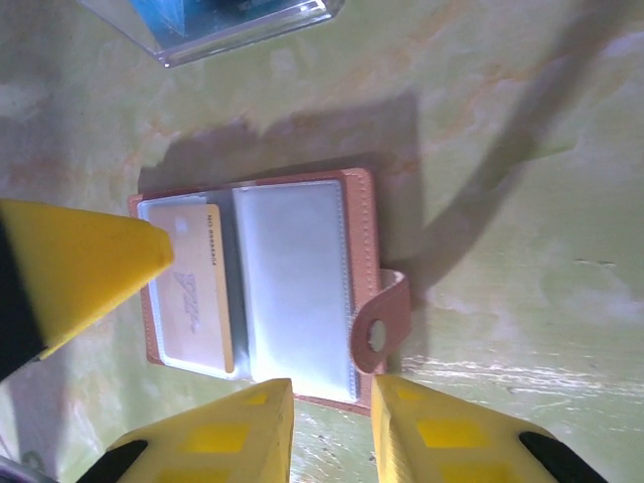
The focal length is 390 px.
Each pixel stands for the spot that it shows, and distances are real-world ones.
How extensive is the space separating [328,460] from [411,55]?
187 mm

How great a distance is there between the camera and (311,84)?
0.549ft

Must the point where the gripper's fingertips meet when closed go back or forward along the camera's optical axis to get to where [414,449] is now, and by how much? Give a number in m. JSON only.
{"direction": "back", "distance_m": 0.033}

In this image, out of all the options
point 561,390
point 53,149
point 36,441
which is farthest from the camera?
point 36,441

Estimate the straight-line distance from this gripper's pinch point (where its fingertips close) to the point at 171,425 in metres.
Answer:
0.038

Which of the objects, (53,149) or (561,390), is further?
(53,149)

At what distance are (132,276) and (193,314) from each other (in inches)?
4.04

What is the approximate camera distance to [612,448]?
13.2 cm

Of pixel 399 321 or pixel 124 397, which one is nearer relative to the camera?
pixel 399 321

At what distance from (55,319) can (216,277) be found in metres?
0.102

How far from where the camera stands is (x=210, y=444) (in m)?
0.070

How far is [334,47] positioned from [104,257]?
0.391ft

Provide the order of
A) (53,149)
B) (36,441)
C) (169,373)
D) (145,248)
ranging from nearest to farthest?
(145,248), (169,373), (53,149), (36,441)

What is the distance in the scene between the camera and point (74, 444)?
326 mm

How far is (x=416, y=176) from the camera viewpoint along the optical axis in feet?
0.496

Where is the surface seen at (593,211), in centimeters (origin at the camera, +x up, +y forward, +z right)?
(1.0, 12.4, 8.6)

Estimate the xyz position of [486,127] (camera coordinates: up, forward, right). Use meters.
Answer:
(0.040, 0.136, 0.057)

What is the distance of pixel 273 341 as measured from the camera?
18.3 cm

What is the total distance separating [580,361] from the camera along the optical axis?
13.2cm

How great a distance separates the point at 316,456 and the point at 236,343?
0.070 meters

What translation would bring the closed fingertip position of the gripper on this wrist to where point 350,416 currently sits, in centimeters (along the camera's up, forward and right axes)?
(-4.5, 9.0, 1.0)

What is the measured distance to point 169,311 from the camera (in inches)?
8.49

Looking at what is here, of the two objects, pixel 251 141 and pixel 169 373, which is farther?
pixel 169 373

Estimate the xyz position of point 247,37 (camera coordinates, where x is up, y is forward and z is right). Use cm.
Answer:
(9.5, 18.0, -3.6)

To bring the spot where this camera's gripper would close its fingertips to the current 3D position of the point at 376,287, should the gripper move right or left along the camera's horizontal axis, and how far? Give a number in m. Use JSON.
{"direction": "right", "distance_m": 0.019}

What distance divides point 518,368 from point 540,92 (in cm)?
9.7

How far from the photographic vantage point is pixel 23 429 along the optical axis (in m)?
0.374
